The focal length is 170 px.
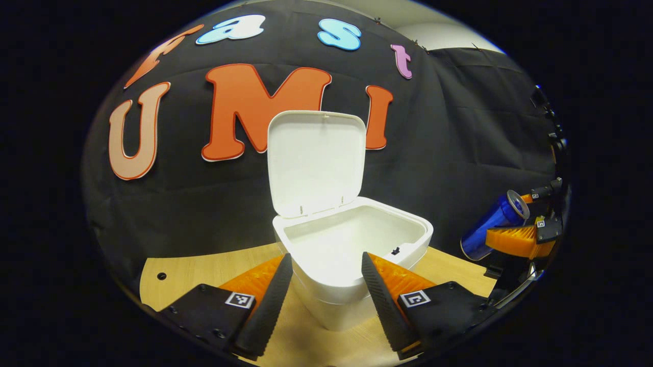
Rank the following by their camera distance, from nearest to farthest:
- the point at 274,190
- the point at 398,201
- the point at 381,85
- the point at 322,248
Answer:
the point at 274,190 < the point at 322,248 < the point at 381,85 < the point at 398,201

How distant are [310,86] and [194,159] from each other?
402 mm

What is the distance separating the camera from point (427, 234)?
0.671 feet

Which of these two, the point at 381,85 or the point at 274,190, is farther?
the point at 381,85

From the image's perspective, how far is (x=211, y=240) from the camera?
0.430m

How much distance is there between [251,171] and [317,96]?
318 mm

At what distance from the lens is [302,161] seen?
0.266 m

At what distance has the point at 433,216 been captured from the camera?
23.98 inches

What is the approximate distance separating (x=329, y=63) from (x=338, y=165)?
0.430m

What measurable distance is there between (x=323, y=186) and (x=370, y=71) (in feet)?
1.871

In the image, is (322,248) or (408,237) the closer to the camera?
(408,237)

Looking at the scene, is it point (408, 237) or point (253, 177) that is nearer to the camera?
point (408, 237)

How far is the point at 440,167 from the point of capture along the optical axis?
22.88 inches

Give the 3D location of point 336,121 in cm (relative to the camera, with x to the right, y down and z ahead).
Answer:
(2.0, -12.9, 26.5)

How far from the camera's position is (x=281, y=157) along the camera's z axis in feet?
0.802

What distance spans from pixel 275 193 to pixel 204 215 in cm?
32.4

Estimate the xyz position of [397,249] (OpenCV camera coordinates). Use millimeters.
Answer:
(94, 93, 183)

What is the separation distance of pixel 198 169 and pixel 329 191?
1.148ft

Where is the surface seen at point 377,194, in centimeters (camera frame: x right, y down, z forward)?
(23.3, 4.4, 70.5)

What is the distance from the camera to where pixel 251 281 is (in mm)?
85

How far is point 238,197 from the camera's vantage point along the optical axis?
0.431 metres

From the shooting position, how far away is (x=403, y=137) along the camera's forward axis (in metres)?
0.680

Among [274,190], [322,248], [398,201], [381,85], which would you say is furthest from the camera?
[398,201]
